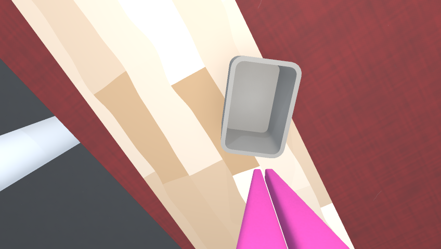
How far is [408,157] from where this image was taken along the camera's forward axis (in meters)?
0.285

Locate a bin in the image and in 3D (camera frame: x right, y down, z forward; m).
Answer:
(259,105), at (0.046, -0.022, 0.265)

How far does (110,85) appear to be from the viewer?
0.264 meters

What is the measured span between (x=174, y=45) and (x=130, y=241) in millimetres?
1458

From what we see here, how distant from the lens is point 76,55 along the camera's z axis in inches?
10.02

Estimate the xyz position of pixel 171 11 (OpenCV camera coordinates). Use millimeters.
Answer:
(-53, -121, 239)

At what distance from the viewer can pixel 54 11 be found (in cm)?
24.1

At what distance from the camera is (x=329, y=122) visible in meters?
0.273

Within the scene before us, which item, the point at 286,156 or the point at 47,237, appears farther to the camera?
the point at 47,237

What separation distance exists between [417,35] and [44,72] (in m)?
0.422

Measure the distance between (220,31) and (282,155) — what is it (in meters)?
0.169

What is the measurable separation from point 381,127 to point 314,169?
0.309 ft

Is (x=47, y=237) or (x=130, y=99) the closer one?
(x=130, y=99)

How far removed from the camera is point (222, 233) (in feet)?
1.070

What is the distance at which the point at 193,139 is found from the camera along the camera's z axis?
0.283m

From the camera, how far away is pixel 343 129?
0.904 feet

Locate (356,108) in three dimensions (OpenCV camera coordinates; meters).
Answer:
(0.163, -0.020, 0.267)
